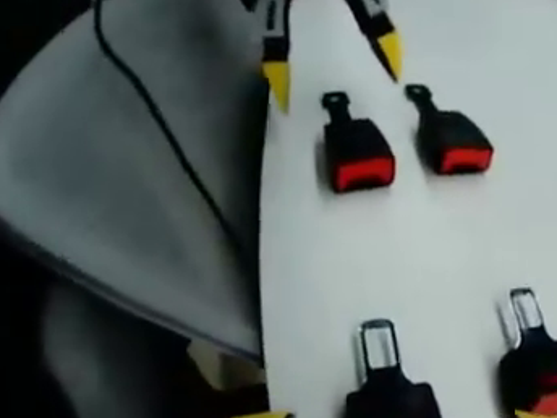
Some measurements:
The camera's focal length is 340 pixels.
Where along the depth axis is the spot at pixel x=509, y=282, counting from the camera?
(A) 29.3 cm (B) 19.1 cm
(B) 19.1 cm
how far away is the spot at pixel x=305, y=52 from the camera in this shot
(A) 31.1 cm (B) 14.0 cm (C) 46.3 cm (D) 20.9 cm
(C) 46.3 cm
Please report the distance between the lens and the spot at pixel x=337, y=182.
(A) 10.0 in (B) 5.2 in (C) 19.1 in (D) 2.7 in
(A) 10.0 in
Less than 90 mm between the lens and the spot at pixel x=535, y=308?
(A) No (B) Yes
(A) No
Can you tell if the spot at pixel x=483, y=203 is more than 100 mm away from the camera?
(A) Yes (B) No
(A) Yes
